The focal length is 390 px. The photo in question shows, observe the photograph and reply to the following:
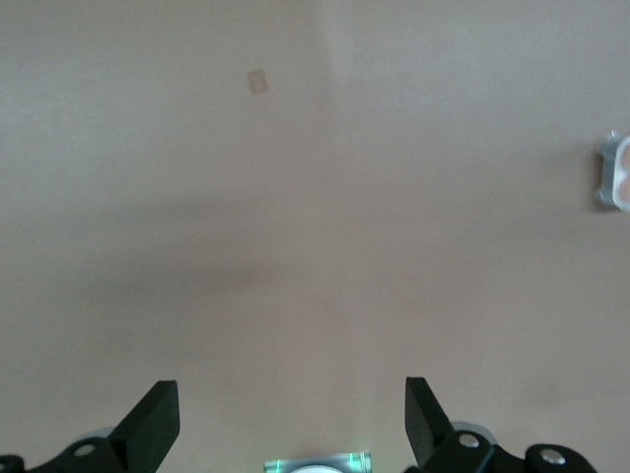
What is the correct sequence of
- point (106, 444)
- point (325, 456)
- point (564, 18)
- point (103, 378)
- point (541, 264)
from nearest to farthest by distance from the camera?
point (106, 444) < point (564, 18) < point (541, 264) < point (103, 378) < point (325, 456)

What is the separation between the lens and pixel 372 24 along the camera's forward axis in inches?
19.43

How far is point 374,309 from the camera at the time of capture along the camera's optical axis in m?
0.61

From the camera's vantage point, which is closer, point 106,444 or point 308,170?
point 106,444

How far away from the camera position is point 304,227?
568 millimetres

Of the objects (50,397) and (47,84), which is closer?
(47,84)

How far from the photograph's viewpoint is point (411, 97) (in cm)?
51.9

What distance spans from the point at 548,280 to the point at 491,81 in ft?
1.04

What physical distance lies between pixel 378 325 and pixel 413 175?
24.3cm

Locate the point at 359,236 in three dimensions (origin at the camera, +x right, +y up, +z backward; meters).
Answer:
(0.066, 0.001, -0.573)

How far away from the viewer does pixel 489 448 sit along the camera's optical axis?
3.92 inches

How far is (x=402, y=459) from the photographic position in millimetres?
694

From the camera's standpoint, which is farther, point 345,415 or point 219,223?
point 345,415

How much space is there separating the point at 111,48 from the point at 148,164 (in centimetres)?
15.1

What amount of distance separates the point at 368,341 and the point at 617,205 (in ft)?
1.36

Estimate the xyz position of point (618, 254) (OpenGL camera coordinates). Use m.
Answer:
(0.472, -0.029, -0.589)

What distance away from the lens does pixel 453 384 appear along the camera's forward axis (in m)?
0.65

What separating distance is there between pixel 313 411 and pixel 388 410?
0.425ft

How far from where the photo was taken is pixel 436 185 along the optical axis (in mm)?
554

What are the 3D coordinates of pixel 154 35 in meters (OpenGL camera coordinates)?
(-0.205, 0.257, -0.492)

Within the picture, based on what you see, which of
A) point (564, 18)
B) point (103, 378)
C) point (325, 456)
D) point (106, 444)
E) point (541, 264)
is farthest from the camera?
point (325, 456)

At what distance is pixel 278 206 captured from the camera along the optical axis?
558 mm

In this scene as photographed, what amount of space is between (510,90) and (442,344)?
39.4 centimetres
